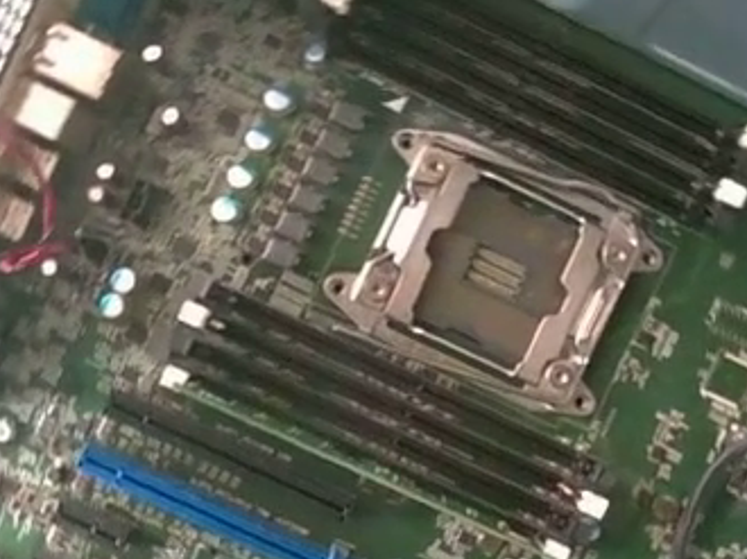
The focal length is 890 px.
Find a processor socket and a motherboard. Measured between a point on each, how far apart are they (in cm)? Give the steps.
Processor socket: pixel (494, 274), depth ≈ 31.4 cm
Motherboard: pixel (388, 349), depth ≈ 30.3 cm
Offset across the image ≈ 4.5 cm
Depth offset = 31.4 − 30.3 = 1.1 cm
Total distance = √(offset across the image² + depth offset²) = √(4.5² + 1.1²) = 4.6 cm
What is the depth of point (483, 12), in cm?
31.0
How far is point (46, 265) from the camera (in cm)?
29.4
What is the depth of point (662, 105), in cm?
31.3
